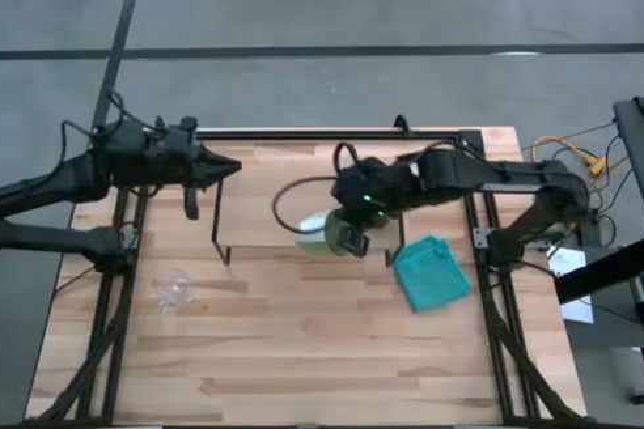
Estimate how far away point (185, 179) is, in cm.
70.5
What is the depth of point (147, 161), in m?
0.69
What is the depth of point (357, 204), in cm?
69.8
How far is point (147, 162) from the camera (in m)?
0.69
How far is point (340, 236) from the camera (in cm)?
69.2
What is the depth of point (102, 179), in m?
0.65
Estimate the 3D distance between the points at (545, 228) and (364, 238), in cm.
35.0
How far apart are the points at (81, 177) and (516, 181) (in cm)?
65.9
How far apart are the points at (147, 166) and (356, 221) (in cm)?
36.4
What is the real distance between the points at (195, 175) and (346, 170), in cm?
25.1
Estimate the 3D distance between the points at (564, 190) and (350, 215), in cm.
32.7
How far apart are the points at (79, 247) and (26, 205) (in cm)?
20.9
